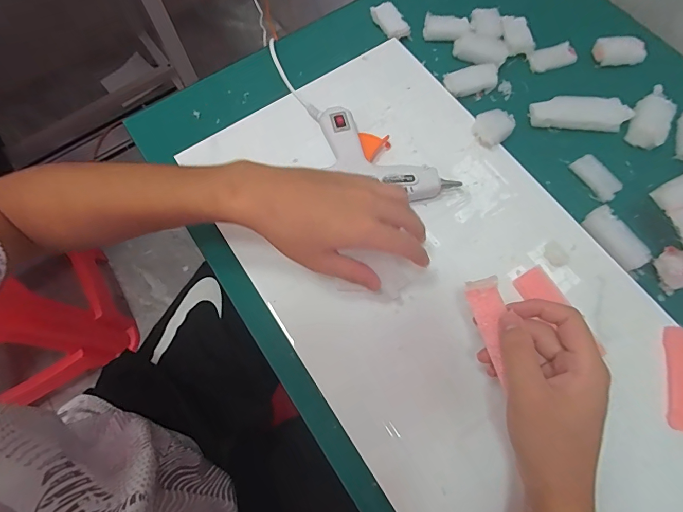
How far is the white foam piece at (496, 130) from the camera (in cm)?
42.7
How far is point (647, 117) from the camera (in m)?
0.417
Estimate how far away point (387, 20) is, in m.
0.488
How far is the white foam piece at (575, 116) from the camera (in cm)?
43.9
